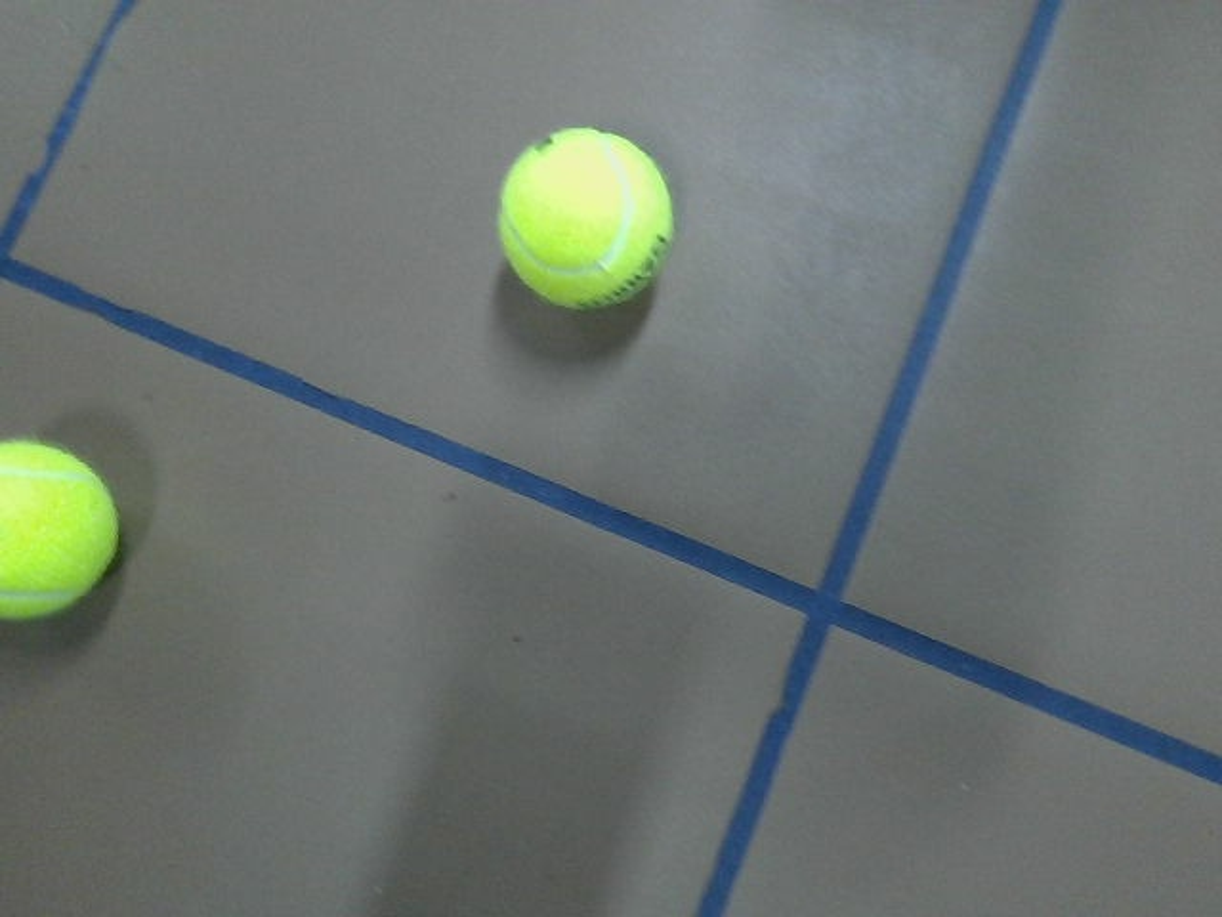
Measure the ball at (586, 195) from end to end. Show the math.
Physical span ≈ 6.5 cm
Endpoints: (586, 128), (586, 308)
Span in pixels = 308 − 128 = 180 px
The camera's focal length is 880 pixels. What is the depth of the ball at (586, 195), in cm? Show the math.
Distance from the camera = focal length × physical span / span in pixels = 880 × 6.5 / 180 = 31.8 cm
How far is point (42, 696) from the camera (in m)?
0.38
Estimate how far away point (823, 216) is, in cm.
36.9
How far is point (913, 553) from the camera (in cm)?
34.8
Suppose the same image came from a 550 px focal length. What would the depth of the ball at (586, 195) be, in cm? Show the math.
Distance from the camera = focal length × physical span / span in pixels = 550 × 6.5 / 180 = 19.9 cm
